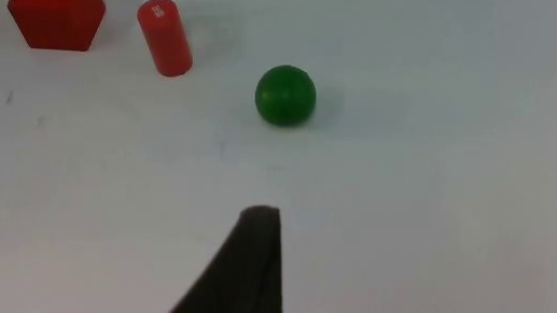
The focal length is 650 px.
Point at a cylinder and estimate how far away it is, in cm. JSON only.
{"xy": [158, 14], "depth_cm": 46.9}
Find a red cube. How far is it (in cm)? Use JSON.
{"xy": [55, 5], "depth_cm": 49.6}
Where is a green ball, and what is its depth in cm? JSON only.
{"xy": [284, 91], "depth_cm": 45.0}
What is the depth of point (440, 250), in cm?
40.8
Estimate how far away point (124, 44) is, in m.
0.535
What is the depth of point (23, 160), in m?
0.466
